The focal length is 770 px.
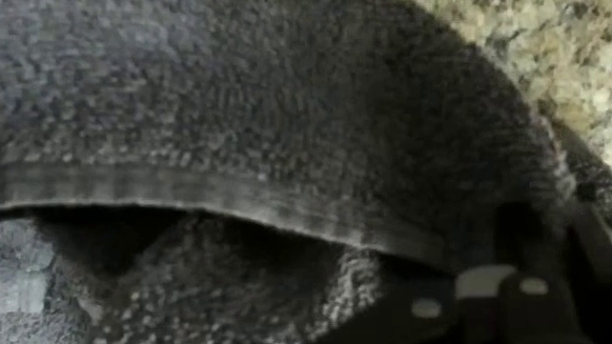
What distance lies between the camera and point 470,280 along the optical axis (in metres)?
0.126

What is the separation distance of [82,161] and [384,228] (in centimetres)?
6.2

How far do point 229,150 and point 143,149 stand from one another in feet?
0.056

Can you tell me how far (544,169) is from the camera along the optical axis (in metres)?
0.152

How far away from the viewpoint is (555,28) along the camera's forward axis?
24.4 cm

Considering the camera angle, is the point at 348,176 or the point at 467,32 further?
the point at 467,32

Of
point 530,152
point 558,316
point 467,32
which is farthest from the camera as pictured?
point 467,32

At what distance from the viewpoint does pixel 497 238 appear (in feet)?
0.509

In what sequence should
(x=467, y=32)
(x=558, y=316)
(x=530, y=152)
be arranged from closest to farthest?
(x=558, y=316)
(x=530, y=152)
(x=467, y=32)

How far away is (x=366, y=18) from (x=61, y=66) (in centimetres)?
6.5

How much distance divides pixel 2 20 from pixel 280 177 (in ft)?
0.235

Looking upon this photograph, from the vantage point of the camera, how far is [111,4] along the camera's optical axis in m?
0.175

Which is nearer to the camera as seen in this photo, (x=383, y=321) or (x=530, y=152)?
(x=383, y=321)

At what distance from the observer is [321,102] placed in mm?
163

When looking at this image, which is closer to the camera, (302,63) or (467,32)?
(302,63)

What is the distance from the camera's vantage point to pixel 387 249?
152mm

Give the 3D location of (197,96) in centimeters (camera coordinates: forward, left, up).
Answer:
(16.4, 2.2, 1.6)

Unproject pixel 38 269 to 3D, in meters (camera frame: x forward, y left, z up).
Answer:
(0.311, 0.101, -0.038)

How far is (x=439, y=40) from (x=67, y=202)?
8.5 cm

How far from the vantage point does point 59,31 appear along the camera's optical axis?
174 mm

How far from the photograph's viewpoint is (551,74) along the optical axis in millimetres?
252

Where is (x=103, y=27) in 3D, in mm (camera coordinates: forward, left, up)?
(173, 42, 31)

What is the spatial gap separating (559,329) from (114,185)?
0.092 m
